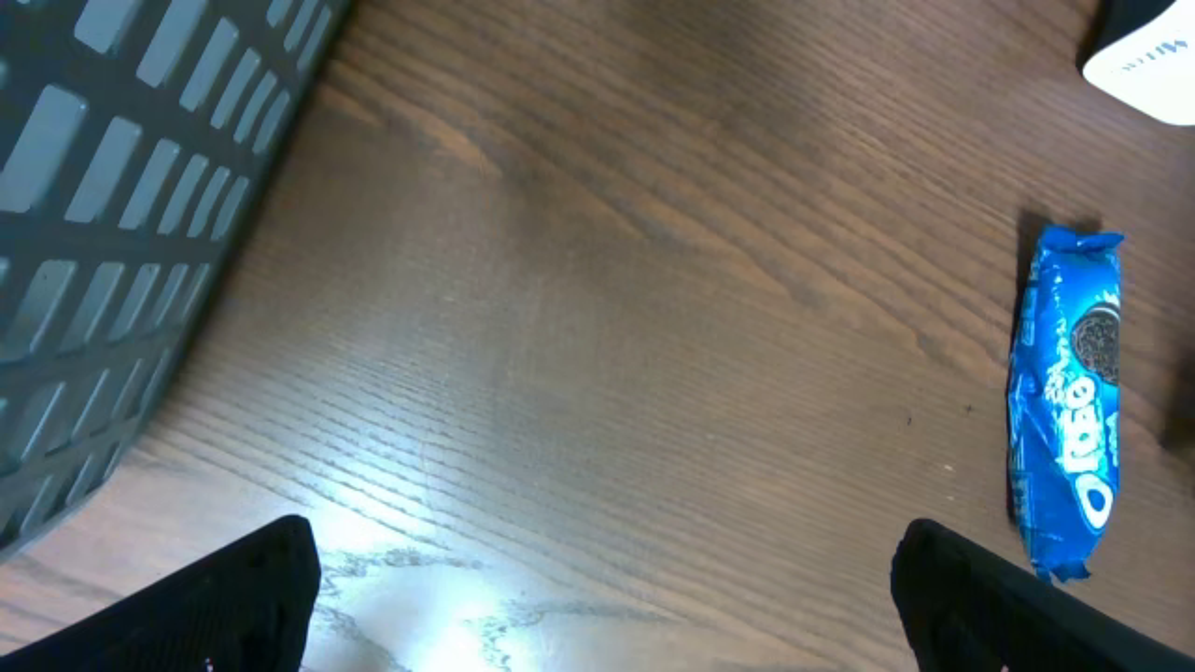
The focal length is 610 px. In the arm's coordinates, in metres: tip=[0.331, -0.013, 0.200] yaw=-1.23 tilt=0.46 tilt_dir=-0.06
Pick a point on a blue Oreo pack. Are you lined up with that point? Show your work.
Blue Oreo pack: at (1065, 376)
Going straight down, the gripper lands at: (518, 393)
Gap right in the image ≈ 0.296 m
Gap up in the image ≈ 0.007 m
Image right, in the arm's axes = (cos(yaw), sin(yaw)) = (cos(-1.23), sin(-1.23)) = (0.334, -0.942)
Image up, in the arm's axes = (-sin(yaw), cos(yaw)) = (0.942, 0.334)
Move = gap right × image right + gap up × image up = 0.296 × (0.334, -0.942) + 0.007 × (0.942, 0.334) = (0.105, -0.276) m
Target = tip + move = (0.331, -0.013) + (0.105, -0.276) = (0.436, -0.289) m
Distance to move = √(0.105² + (-0.276)²) = 0.295 m
Lined up (within 0.02 m)? 0.295 ≥ 0.02, so no
